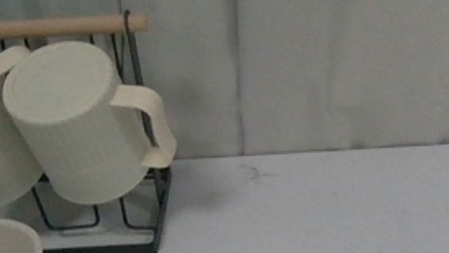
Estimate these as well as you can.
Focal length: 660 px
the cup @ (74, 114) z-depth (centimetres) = 41.4
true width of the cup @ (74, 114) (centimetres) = 8.5
